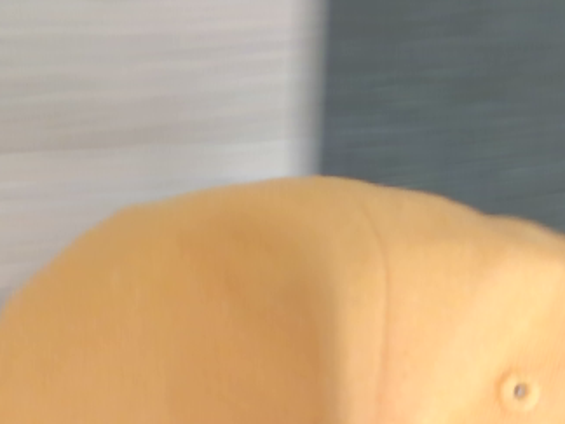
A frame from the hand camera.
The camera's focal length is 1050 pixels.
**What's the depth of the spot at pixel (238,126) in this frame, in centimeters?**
40.4

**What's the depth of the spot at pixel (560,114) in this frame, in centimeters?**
142.0

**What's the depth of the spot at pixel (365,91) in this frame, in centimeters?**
127.6

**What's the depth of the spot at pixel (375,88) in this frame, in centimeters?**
128.2

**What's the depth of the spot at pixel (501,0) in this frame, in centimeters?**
135.3

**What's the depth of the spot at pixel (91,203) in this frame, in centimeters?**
37.4

